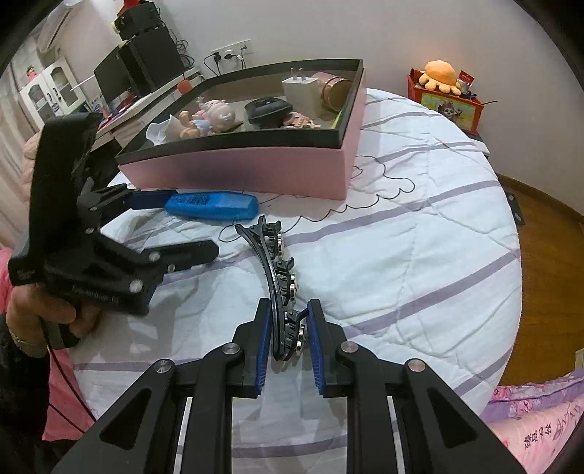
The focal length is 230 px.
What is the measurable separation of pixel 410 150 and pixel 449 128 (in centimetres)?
8.9

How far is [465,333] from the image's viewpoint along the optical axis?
0.304 ft

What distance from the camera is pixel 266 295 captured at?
134mm

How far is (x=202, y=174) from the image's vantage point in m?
0.188

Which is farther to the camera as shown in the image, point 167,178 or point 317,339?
point 167,178

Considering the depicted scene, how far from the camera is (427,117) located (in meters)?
0.200

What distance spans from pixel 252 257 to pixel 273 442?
118 millimetres

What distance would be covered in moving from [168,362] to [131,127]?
119.4 cm

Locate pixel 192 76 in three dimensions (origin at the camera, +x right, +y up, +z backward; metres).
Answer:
(-0.549, 1.005, -0.925)

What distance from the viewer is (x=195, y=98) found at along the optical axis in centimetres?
30.2

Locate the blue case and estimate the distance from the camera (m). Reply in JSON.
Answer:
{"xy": [211, 206], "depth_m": 0.171}

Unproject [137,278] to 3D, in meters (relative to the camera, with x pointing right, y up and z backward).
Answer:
(-0.083, -0.016, -0.104)

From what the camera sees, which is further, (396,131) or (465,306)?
(396,131)

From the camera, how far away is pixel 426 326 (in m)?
0.102

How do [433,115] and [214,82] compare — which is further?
[214,82]

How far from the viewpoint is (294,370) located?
10.7 centimetres

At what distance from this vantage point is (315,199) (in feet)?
0.548

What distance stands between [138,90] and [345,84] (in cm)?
122.7
